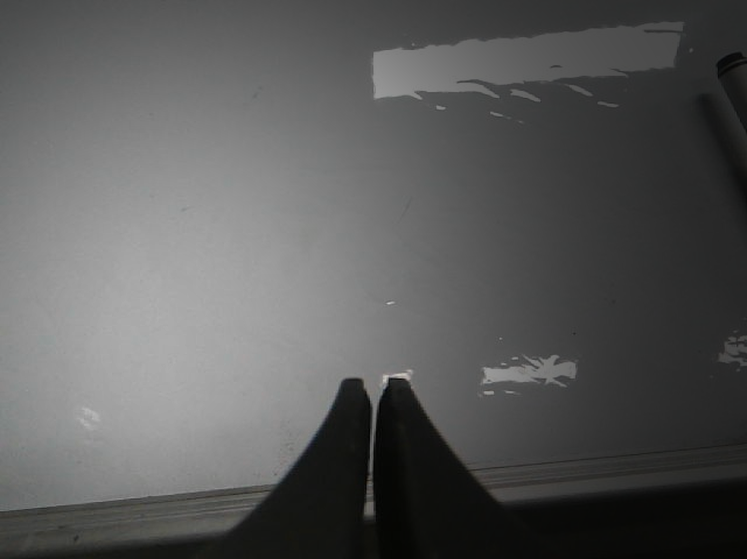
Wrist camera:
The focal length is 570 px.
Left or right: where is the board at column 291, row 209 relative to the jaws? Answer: left
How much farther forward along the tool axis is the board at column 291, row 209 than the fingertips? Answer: approximately 7.2 inches
